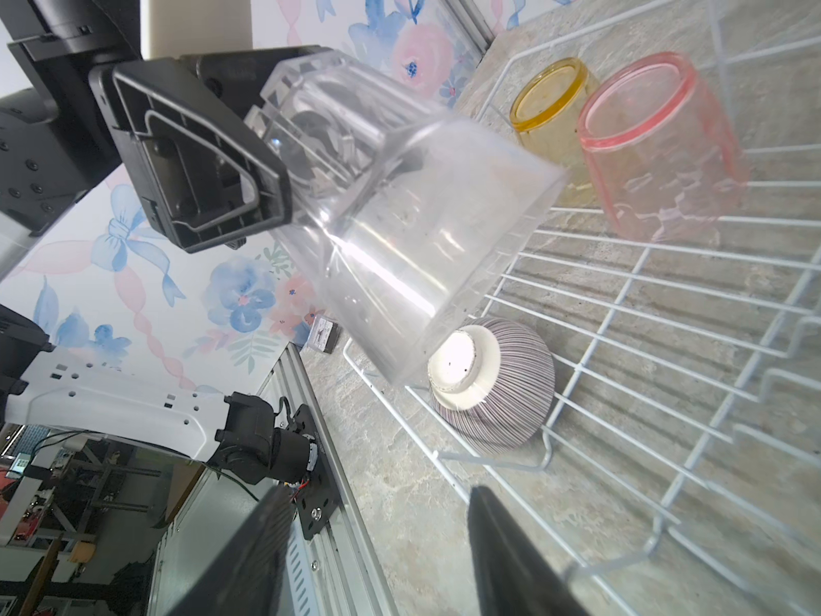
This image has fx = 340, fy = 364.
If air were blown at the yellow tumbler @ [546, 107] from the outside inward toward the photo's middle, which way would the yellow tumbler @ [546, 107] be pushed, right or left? Left.
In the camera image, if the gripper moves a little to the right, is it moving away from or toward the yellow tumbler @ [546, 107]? Toward.
